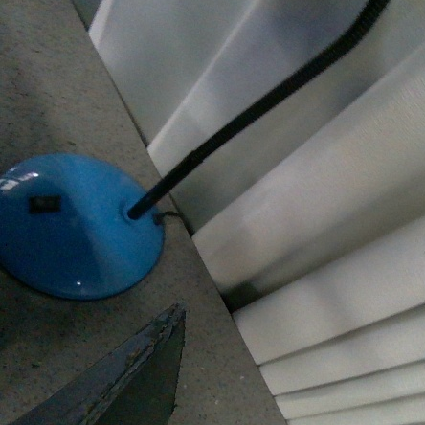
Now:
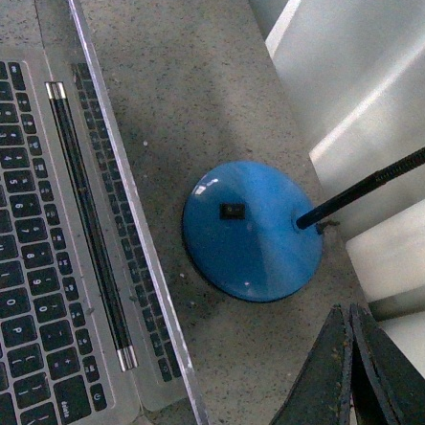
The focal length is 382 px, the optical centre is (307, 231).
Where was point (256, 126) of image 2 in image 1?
[79, 119]
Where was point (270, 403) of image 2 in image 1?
hidden
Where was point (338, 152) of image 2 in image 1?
[172, 143]
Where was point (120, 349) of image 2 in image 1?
out of view
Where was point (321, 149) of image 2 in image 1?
[156, 141]
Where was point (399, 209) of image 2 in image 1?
[237, 194]
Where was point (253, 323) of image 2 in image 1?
[83, 322]
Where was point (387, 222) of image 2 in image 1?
[226, 207]
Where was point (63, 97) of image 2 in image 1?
out of view
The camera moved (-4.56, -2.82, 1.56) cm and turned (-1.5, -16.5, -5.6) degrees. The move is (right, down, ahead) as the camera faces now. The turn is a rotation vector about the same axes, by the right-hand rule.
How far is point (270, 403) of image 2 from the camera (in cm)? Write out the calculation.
Match in image 1: hidden, so can't triangulate
Depth: about 31.6 cm
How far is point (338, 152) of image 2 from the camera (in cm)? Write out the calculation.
Match in image 1: (172, 143)
Lens distortion: small
With the camera's turn undone = (172, 143) rotated by (1.5, 16.5, 5.6) degrees = (296, 130)
Parallax in x = 296 - 338 = -42 px
Pixels from centre = 296 - 307 = -11 px
Depth = (focal length * move right - pixels from centre * move ahead) / parallax = (382 * (-4.56) - (-11) * 1.56) / (-42) = (-1741.92 - (-17.16)) / (-42) = -1724.76 / (-42) = 41.1 cm
